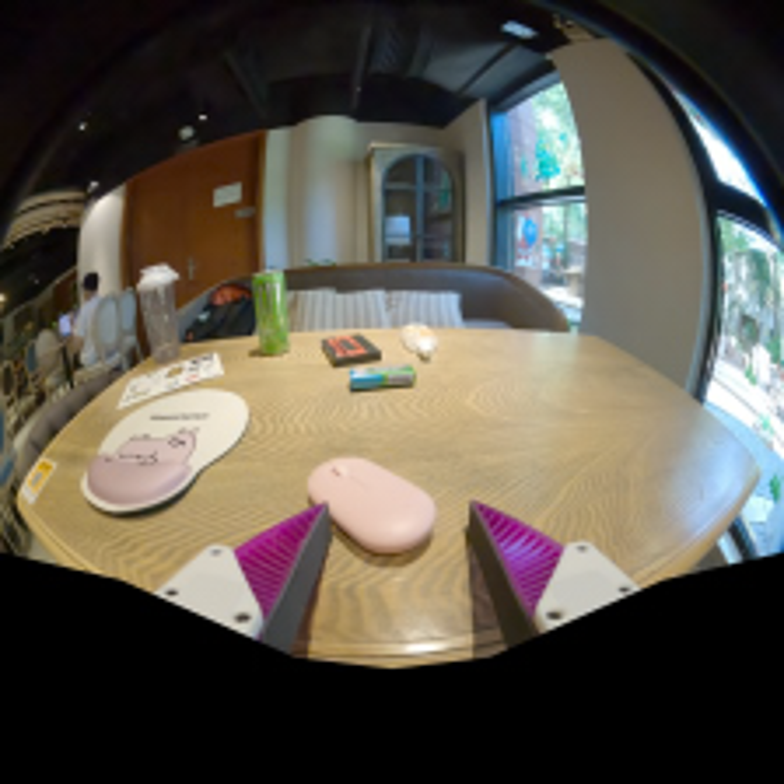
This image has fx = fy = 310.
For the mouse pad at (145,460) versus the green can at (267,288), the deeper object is the green can.
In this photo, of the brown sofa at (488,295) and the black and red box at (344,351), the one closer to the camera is the black and red box.
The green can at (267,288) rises 0.143 m from the table.
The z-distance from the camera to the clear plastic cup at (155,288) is 0.458 m.
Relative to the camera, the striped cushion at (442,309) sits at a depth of 1.320 m.
